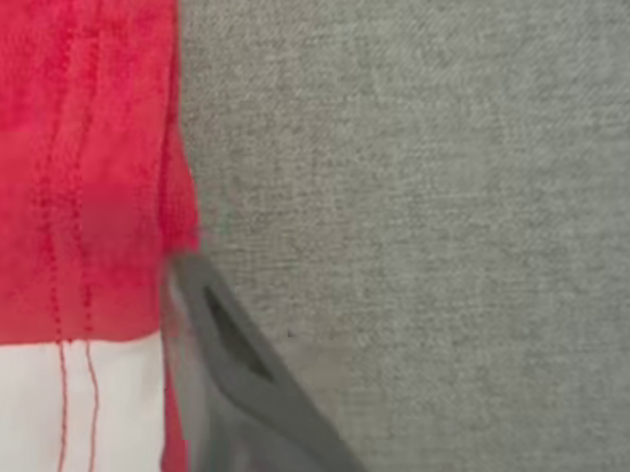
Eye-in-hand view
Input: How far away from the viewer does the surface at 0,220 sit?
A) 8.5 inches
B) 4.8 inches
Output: B
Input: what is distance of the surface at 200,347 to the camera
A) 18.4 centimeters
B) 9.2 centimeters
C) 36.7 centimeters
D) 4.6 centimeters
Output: B
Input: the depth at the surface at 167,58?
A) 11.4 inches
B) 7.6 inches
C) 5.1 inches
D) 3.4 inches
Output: C
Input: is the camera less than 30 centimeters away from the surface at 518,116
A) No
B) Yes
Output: B
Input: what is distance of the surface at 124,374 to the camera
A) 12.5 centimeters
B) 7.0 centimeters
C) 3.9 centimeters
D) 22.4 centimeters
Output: A
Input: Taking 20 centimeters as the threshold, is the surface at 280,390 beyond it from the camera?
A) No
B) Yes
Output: A
